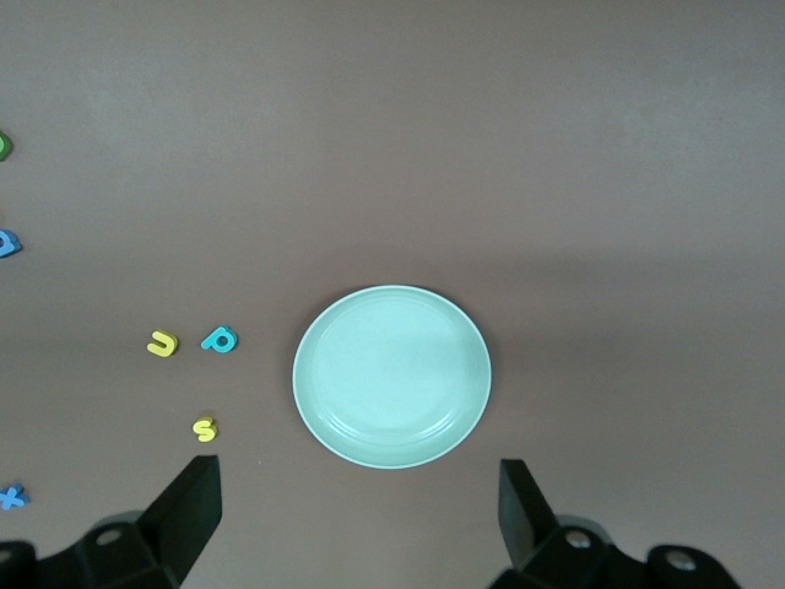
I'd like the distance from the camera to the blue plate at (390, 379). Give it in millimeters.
496 millimeters.
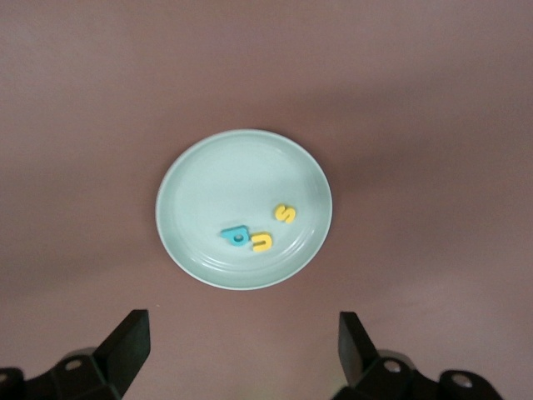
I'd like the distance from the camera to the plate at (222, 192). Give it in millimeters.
372 millimeters.
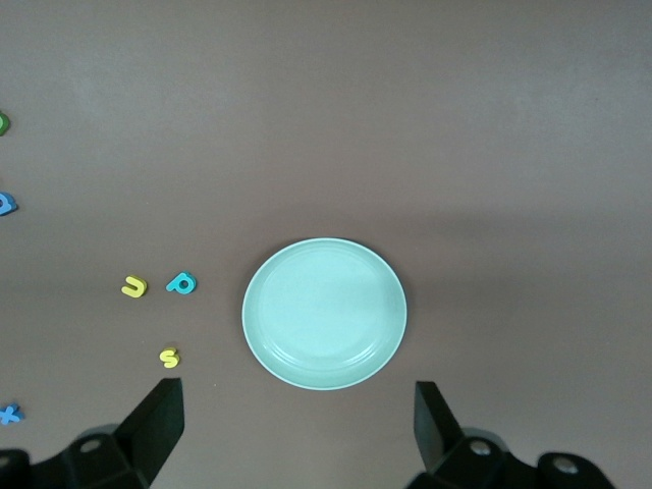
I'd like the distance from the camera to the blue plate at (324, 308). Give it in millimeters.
494 millimeters.
